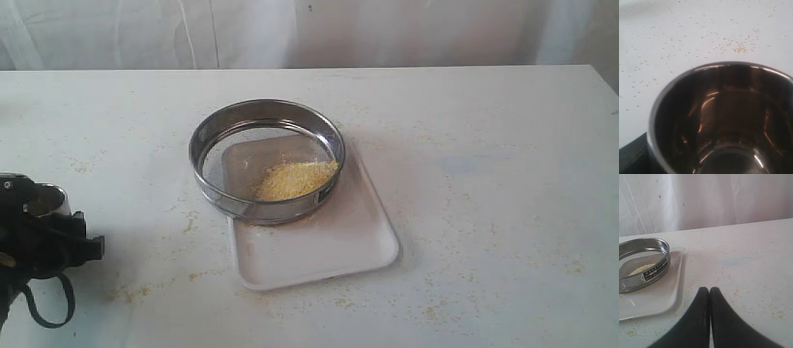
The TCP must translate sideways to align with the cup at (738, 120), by 0.4 cm right.
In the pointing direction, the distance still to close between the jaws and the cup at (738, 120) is 0.6 cm.
